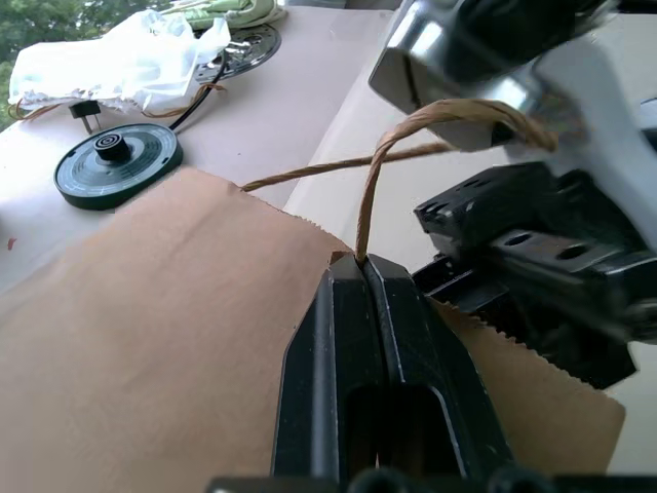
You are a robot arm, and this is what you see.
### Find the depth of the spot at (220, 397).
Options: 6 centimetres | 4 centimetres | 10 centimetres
10 centimetres

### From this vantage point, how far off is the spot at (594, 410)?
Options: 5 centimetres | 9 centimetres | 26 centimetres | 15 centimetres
9 centimetres

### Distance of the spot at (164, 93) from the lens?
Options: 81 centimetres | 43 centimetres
43 centimetres

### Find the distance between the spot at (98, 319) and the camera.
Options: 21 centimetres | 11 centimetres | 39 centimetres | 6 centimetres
11 centimetres

